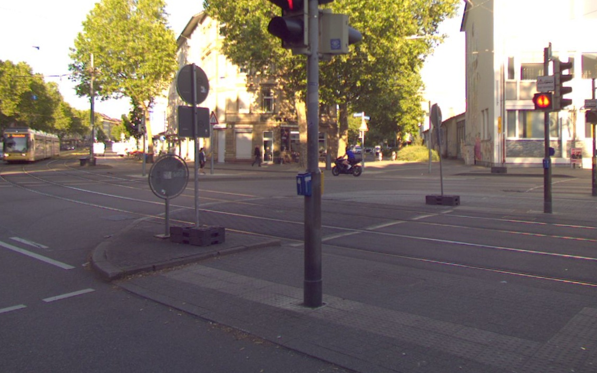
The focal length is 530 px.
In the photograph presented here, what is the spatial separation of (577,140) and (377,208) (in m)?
25.5

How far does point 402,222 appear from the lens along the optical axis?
1073cm

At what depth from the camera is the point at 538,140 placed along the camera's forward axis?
33.4 m

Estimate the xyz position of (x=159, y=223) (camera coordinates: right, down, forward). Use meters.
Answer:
(-2.82, 0.70, 10.95)

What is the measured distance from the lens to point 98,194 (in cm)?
1826

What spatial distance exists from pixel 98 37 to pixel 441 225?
2097 inches

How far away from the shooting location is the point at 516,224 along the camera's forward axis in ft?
33.4

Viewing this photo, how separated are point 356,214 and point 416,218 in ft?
4.64

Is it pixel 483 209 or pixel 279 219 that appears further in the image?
pixel 483 209

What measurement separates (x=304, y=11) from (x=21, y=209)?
37.9ft

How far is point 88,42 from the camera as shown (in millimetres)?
61288

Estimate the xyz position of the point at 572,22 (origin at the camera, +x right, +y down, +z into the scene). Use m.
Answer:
(17.67, -10.26, 32.44)

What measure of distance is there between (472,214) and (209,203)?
7189mm

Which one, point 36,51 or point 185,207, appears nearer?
point 185,207

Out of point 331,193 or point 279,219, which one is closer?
point 279,219

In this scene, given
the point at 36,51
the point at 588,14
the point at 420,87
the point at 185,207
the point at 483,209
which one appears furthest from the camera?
the point at 420,87

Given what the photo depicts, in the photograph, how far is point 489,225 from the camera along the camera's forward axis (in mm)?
10112

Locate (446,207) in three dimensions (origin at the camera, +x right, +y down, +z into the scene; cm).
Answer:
(369, 51, 1303)

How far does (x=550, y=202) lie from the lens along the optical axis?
1398cm

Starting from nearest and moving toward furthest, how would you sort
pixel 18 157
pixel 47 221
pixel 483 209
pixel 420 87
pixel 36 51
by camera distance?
pixel 47 221
pixel 483 209
pixel 36 51
pixel 18 157
pixel 420 87

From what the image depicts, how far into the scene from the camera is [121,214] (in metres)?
12.5

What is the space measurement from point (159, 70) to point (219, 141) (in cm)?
954

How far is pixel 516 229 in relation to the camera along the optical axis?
9.51 meters
